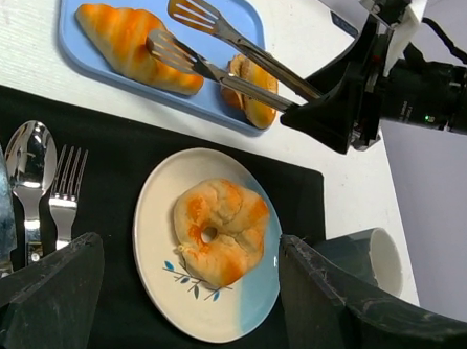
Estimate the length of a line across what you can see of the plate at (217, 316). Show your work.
Physical size ≈ 20.7 cm
Edge pixels: (201, 339), (211, 149)
Size in the image = √((211 − 201)² + (339 − 149)²) = 190 px
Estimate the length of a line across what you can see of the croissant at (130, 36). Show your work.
Physical size ≈ 12.0 cm
Edge pixels: (104, 4), (176, 92)
Size in the image = √((176 − 104)² + (92 − 4)²) = 114 px
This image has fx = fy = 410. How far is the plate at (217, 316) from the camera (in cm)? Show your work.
Depth = focal length × physical size ÷ size in the image = 410 × 20.7 ÷ 190 = 44.7 cm
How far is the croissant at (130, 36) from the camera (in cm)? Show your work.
Depth = focal length × physical size ÷ size in the image = 410 × 12.0 ÷ 114 = 43.2 cm
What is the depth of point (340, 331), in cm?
8.2
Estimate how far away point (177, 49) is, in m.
0.416
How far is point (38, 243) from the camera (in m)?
0.324
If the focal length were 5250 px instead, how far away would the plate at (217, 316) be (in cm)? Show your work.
Depth = focal length × physical size ÷ size in the image = 5250 × 20.7 ÷ 190 = 572.0 cm
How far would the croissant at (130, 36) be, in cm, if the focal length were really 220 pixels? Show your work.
Depth = focal length × physical size ÷ size in the image = 220 × 12.0 ÷ 114 = 23.2 cm
